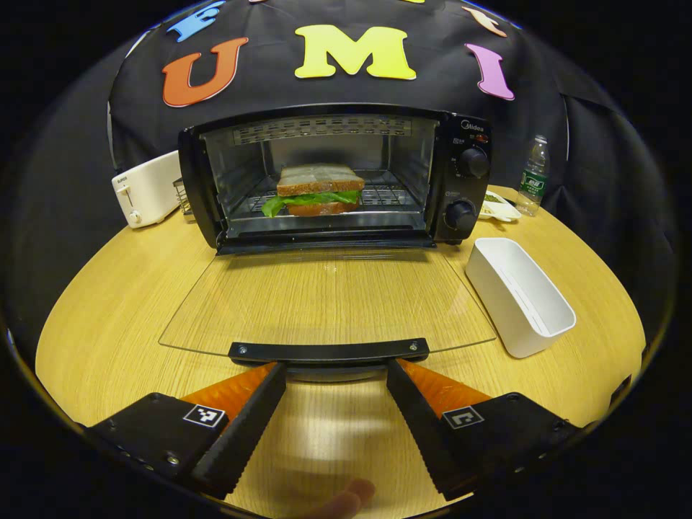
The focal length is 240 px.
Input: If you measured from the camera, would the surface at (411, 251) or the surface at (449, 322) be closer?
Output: surface at (449, 322)
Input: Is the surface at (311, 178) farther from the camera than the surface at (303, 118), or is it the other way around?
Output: surface at (311, 178)
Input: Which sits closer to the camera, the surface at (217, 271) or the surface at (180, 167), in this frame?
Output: surface at (180, 167)
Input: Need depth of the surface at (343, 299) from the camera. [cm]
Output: 21.7
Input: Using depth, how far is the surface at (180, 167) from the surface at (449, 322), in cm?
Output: 32.2
